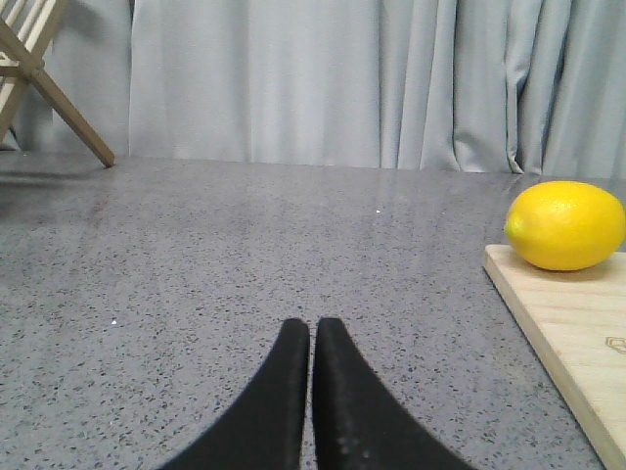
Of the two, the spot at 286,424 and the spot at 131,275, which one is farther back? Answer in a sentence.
Comparing how far the spot at 286,424 and the spot at 131,275 are from the camera, the farther is the spot at 131,275.

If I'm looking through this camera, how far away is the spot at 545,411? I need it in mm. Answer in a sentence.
From where the picture was taken, the spot at 545,411 is about 243 mm away.

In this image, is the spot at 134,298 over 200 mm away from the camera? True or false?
true

